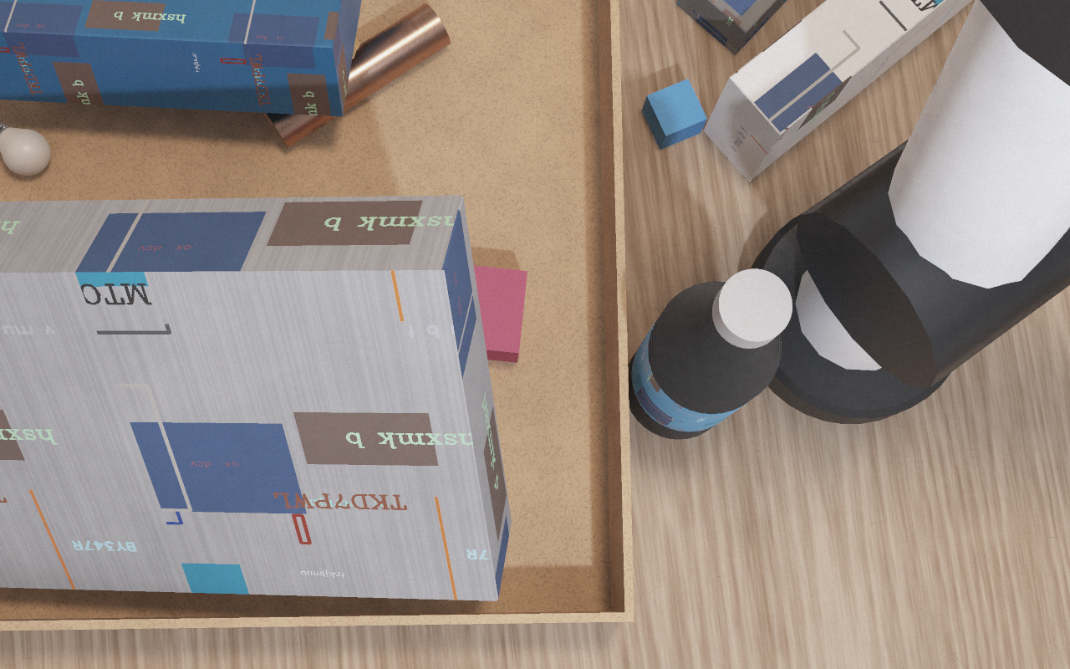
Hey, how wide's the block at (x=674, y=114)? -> Around 3.0 centimeters across.
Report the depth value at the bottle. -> It's 63.9 centimeters away.
